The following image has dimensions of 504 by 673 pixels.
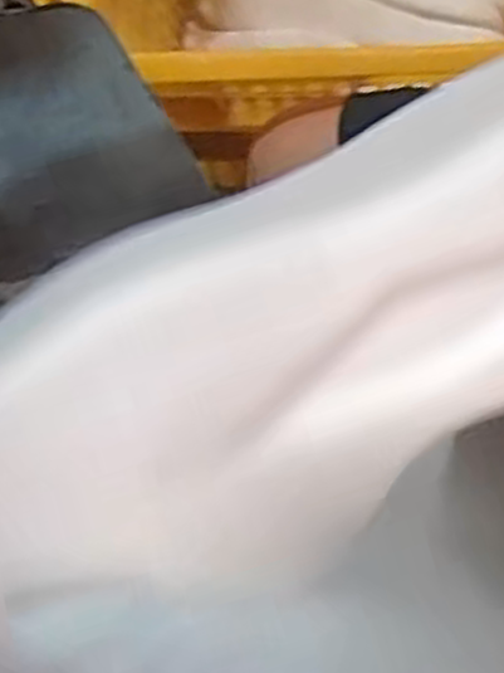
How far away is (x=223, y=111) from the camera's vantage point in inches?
29.00

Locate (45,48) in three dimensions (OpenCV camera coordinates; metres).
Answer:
(-0.102, -0.143, 0.485)

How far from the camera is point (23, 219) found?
0.634m

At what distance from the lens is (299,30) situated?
86.0 cm

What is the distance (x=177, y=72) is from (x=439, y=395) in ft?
1.211

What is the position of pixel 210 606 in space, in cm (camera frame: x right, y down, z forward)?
(-1.0, 6.9, 26.1)

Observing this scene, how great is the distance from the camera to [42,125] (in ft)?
1.807

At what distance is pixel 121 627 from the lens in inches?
9.73

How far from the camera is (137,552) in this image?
255 millimetres

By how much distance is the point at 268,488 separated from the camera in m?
0.264

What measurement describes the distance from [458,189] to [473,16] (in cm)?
62.4

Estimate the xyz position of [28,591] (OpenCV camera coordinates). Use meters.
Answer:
(-0.055, 0.062, 0.255)

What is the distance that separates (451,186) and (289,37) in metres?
0.653

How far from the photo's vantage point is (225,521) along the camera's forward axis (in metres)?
0.261

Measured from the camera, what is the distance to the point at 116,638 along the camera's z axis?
0.246 m

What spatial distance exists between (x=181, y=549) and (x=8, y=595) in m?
0.043

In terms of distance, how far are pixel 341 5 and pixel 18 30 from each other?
440mm
